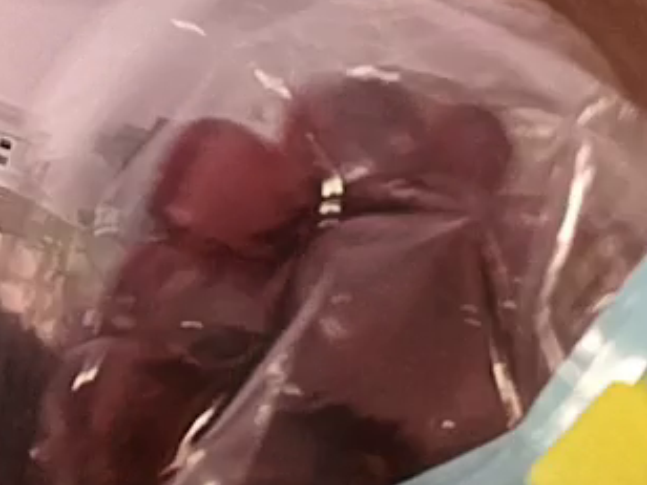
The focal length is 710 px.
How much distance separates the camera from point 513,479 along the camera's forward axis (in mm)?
81

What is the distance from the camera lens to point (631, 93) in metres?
0.255

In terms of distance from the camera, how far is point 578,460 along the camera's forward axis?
0.243 feet

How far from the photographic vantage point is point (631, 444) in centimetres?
7.1

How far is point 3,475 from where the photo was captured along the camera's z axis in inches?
4.24
